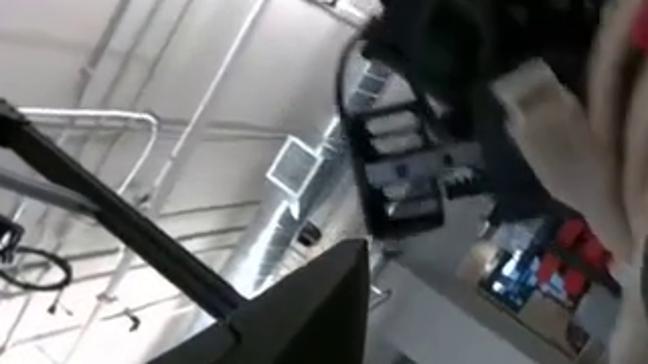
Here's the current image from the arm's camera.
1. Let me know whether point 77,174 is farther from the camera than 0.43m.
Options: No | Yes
Yes
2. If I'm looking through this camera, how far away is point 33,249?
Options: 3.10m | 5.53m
3.10m
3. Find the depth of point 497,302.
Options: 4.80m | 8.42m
4.80m
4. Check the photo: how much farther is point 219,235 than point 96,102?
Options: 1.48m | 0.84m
1.48m
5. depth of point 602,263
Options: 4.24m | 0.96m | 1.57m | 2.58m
2.58m
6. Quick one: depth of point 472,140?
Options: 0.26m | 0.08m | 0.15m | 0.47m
0.26m
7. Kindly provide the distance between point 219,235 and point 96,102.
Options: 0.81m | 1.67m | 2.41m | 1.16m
1.67m
